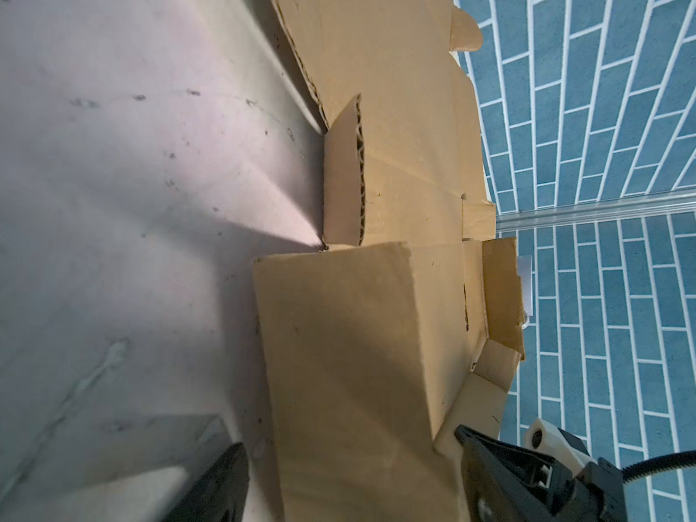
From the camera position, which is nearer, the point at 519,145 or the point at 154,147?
the point at 154,147

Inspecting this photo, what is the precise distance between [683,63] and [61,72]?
2.219 ft

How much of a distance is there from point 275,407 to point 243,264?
5.0 cm

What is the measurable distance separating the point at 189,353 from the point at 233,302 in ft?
0.07

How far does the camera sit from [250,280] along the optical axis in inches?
4.24

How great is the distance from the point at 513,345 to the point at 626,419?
0.38 m

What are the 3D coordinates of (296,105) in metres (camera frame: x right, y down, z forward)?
(-0.023, -0.063, 0.134)

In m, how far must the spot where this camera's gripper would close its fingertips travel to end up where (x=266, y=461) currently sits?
0.04

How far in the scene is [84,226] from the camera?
0.07 m

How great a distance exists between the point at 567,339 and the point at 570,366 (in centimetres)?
5.6

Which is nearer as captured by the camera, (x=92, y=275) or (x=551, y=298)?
(x=92, y=275)

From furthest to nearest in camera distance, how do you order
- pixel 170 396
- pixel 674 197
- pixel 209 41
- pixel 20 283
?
pixel 674 197, pixel 209 41, pixel 170 396, pixel 20 283

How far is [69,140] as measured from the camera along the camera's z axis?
0.07 m

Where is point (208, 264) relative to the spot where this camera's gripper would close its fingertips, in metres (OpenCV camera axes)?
(-0.046, -0.057, 0.005)

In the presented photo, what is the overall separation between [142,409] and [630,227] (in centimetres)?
92.6

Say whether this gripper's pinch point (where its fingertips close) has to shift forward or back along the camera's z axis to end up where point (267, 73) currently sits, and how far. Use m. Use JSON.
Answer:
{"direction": "forward", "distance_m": 0.032}

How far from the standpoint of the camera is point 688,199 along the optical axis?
619mm

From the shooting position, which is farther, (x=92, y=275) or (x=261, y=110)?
(x=261, y=110)

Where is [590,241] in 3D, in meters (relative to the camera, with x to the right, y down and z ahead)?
(0.584, -0.040, 0.699)

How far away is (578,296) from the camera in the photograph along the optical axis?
66.6 cm

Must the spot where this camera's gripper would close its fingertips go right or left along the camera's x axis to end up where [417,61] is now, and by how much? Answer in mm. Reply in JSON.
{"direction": "right", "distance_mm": 57}

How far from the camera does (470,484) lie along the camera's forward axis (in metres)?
0.08

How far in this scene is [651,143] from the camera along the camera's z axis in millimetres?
540

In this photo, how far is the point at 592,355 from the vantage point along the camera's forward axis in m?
0.61

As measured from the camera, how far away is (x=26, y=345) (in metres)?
0.06

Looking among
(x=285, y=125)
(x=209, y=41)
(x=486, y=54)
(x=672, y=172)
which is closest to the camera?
(x=209, y=41)

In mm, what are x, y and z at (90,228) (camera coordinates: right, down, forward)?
(-62, -7, 72)
